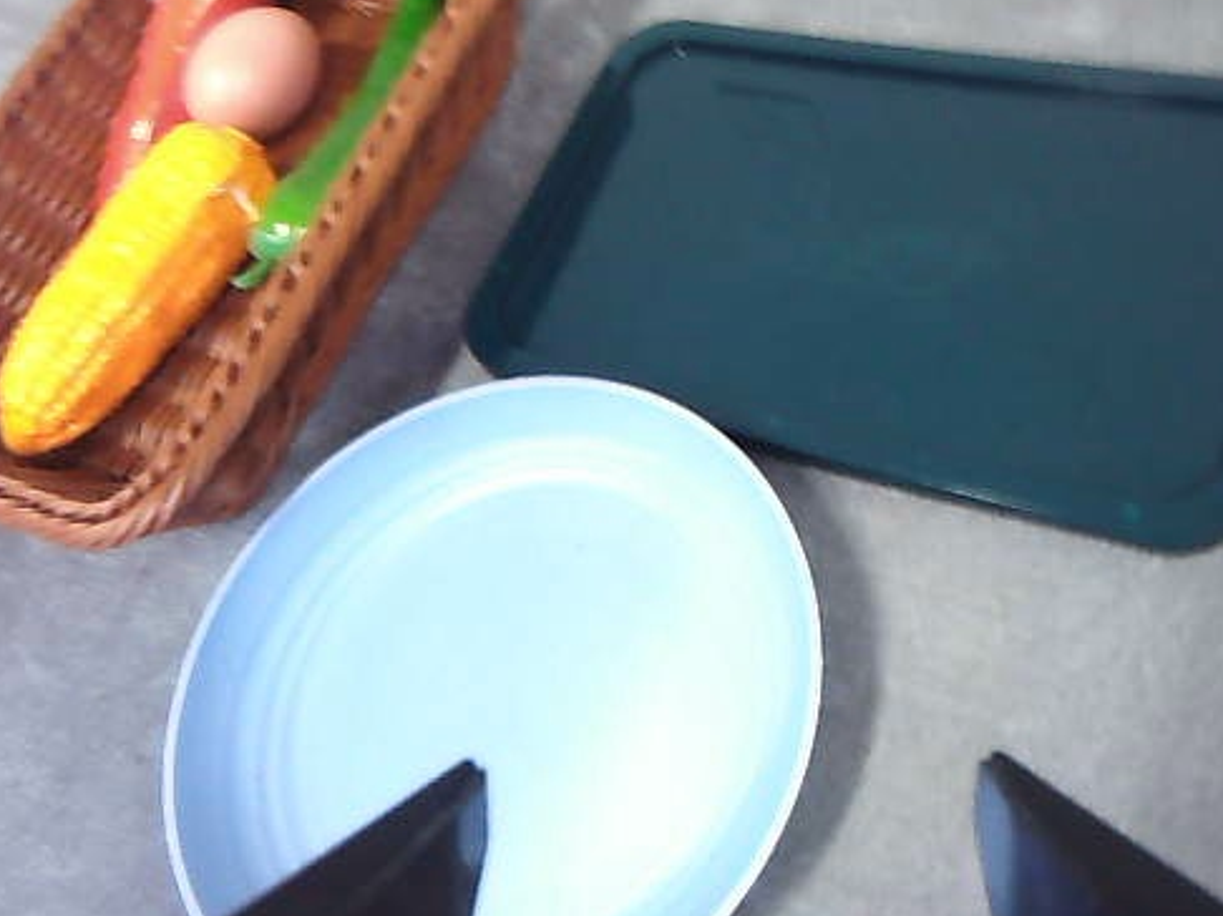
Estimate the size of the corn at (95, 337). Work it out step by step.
Real size ≈ 13.6 cm
Opposite edges: (11, 450), (247, 135)
Size in the image = √((247 − 11)² + (450 − 135)²) = 394 px
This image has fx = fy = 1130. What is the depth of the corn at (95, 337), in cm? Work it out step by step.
Distance = focal length × real size ÷ size in the image = 1130 × 13.6 ÷ 394 = 39.0 cm
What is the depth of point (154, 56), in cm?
45.3
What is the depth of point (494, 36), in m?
0.427
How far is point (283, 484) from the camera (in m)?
0.406
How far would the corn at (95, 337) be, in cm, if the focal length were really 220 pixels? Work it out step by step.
Distance = focal length × real size ÷ size in the image = 220 × 13.6 ÷ 394 = 7.6 cm
